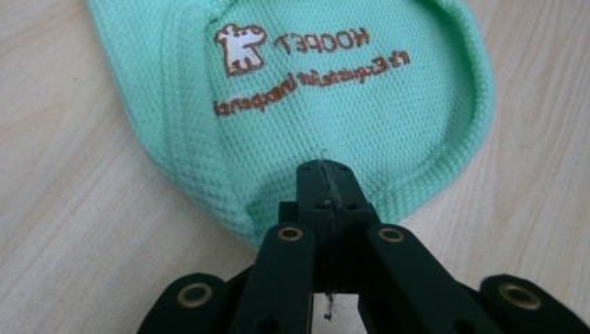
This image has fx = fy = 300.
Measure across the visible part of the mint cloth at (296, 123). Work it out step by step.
Actual size ≈ 14.4 cm
Opposite edges: (131, 123), (489, 123)
Size in pixels = 489 − 131 = 358 px
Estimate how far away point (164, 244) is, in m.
0.102
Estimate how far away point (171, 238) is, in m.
0.103
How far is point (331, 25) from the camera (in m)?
0.135
